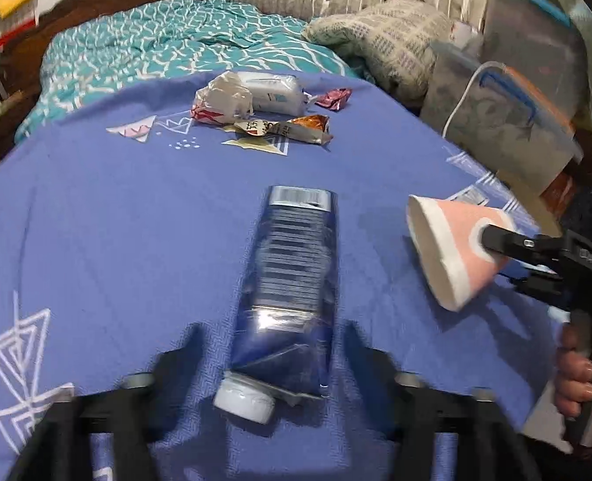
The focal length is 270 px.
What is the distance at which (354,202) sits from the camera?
0.254 meters

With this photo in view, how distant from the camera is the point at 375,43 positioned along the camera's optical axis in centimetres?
55.6

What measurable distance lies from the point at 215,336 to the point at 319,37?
2.979ft

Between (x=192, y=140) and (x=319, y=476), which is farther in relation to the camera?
(x=192, y=140)

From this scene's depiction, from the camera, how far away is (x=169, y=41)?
0.816 m

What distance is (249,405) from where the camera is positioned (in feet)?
0.351

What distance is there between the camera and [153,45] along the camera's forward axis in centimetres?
81.1

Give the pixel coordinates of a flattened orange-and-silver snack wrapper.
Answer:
(286, 128)

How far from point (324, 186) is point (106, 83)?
0.669 meters

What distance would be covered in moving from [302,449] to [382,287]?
128 mm

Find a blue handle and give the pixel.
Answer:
[513, 94]

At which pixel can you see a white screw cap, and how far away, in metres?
(245, 400), 0.108 metres

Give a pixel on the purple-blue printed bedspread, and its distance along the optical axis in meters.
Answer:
[106,231], 0.187 meters

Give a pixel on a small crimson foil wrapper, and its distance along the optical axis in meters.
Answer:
[333,98], 0.435 meters

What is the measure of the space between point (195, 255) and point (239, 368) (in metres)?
0.102

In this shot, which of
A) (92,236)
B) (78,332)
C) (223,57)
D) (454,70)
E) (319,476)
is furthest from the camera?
(223,57)

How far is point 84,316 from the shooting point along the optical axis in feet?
0.452

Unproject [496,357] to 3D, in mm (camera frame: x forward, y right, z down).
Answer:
(170, 178, 95)

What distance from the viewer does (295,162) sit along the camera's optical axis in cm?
28.5

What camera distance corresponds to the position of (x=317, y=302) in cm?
13.3

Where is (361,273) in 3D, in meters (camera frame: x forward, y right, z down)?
(0.200, 0.050, 0.025)

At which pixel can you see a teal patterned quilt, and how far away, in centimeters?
[159,51], 71.0 centimeters

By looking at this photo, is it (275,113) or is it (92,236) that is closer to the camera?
(92,236)
